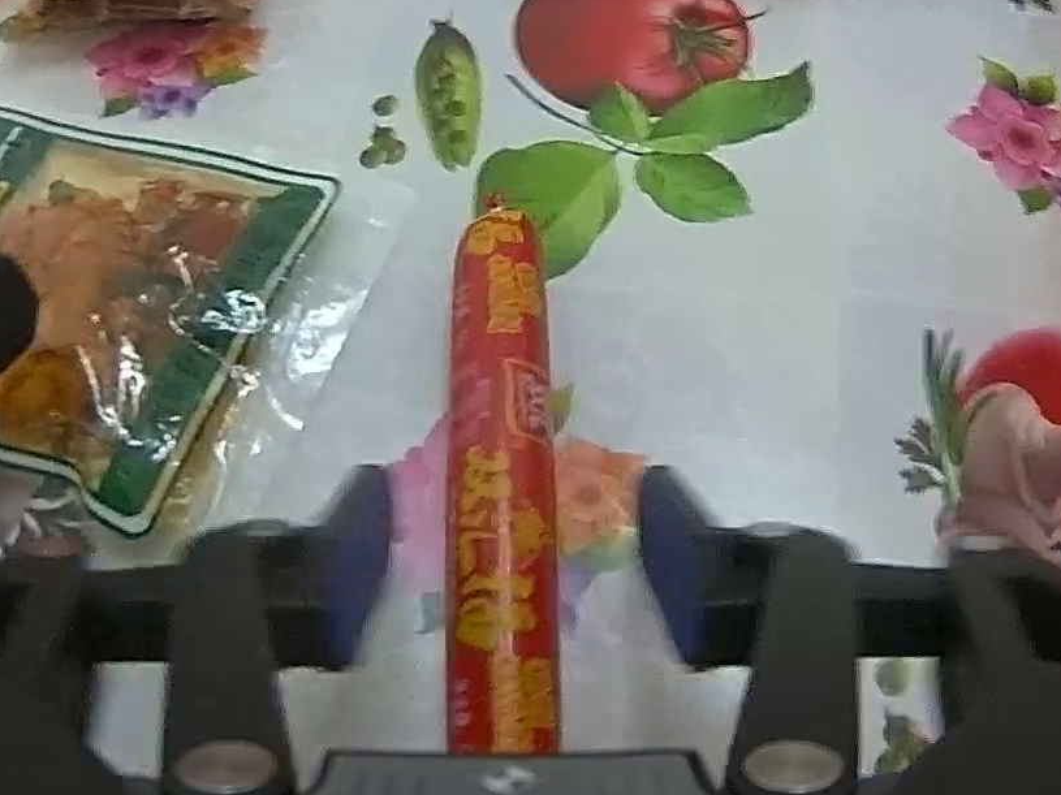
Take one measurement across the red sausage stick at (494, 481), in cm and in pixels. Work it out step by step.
Real span ~ 1.6 cm
Edge pixels: (448, 481), (553, 481)
Span in the image = 553 - 448 = 105 px
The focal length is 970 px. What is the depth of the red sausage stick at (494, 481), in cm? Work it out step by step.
Depth = focal length * real span / span in the image = 970 * 1.6 / 105 = 14.8 cm
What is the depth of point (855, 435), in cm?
19.6
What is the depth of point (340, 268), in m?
0.228
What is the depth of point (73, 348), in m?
0.200
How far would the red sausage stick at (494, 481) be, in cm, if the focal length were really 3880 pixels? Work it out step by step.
Depth = focal length * real span / span in the image = 3880 * 1.6 / 105 = 59.1 cm
